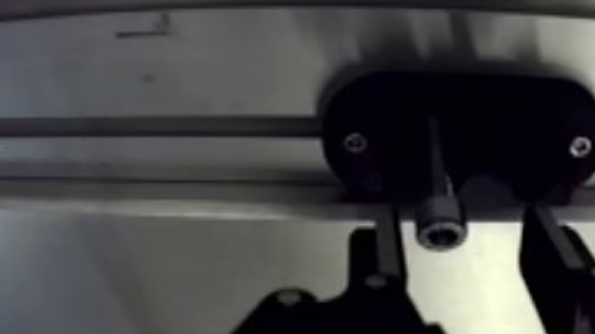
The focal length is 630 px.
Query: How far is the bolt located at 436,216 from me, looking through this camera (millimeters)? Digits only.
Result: 181
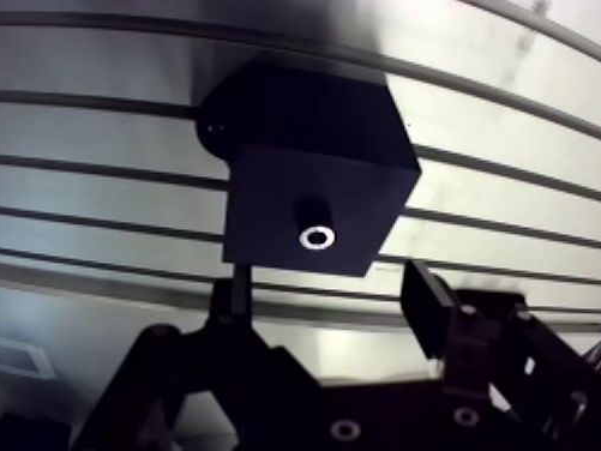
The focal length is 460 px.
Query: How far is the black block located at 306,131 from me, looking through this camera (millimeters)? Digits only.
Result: 186
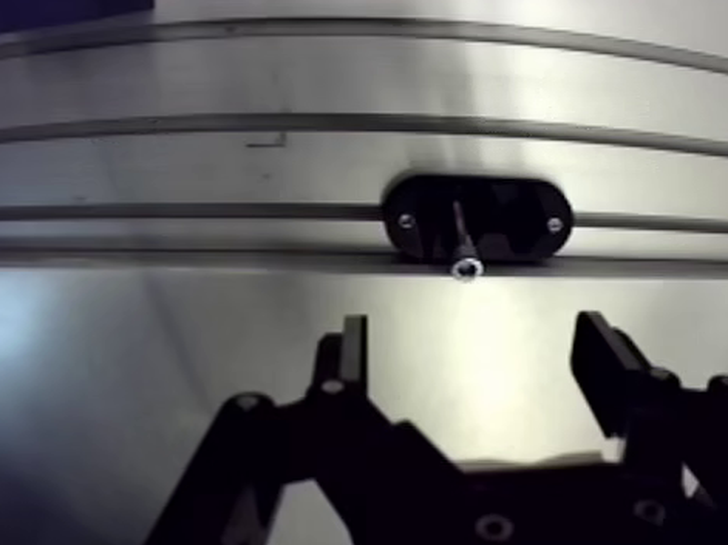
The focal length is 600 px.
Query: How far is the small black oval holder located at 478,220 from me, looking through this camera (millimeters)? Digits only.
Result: 299
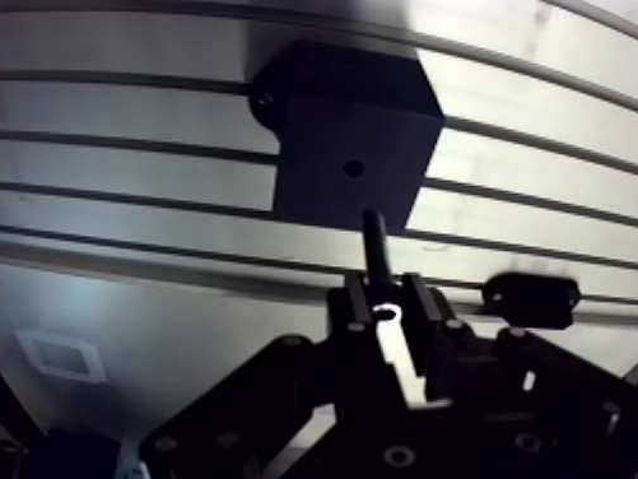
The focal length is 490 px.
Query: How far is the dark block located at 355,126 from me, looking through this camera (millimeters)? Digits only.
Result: 225
